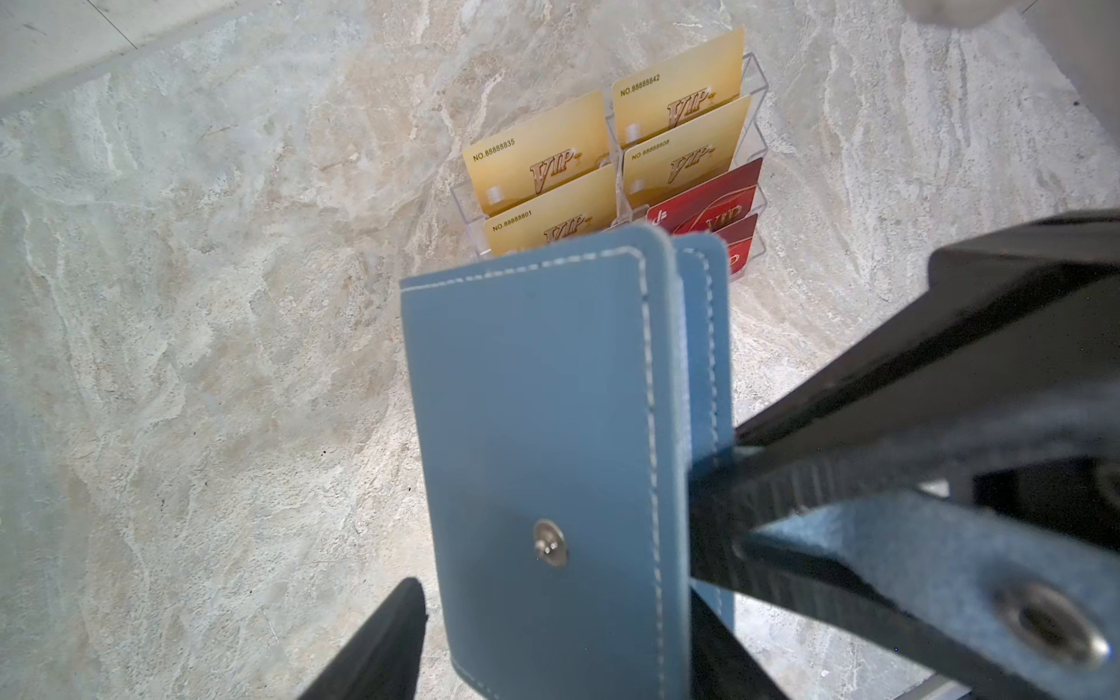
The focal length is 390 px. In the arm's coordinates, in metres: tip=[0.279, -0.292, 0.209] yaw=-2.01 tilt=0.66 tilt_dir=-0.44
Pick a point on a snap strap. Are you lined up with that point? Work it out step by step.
Snap strap: at (551, 544)
Where the gripper would land, going straight down: (536, 599)
Gap right in the image ≈ 0.003 m
Gap up in the image ≈ 0.016 m
Image right, in the arm's axes = (cos(yaw), sin(yaw)) = (cos(-2.01), sin(-2.01)) = (-0.425, -0.905)
Image up, in the arm's axes = (-sin(yaw), cos(yaw)) = (0.905, -0.425)
Move = gap right * image right + gap up * image up = 0.003 * (-0.425, -0.905) + 0.016 * (0.905, -0.425) = (0.013, -0.010) m
New position = tip + move = (0.279, -0.292) + (0.013, -0.010) = (0.292, -0.302) m
Distance to move = sqrt(0.013^2 + (-0.010)^2) = 0.016 m
Lined up (within 0.02 m)? 0.016 < 0.02, so yes
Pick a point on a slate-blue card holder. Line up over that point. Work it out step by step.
Slate-blue card holder: at (546, 394)
Where the gripper would land, going straight down: (536, 599)
Gap right in the image ≈ 0.001 m
Gap up in the image ≈ 0.042 m
Image right, in the arm's axes = (cos(yaw), sin(yaw)) = (cos(-2.01), sin(-2.01)) = (-0.425, -0.905)
Image up, in the arm's axes = (-sin(yaw), cos(yaw)) = (0.905, -0.425)
Move = gap right * image right + gap up * image up = 0.001 * (-0.425, -0.905) + 0.042 * (0.905, -0.425) = (0.038, -0.019) m
New position = tip + move = (0.279, -0.292) + (0.038, -0.019) = (0.317, -0.311) m
Distance to move = sqrt(0.038^2 + (-0.019)^2) = 0.042 m
Lined up before the move (within 0.02 m)? 0.042 >= 0.02, so no
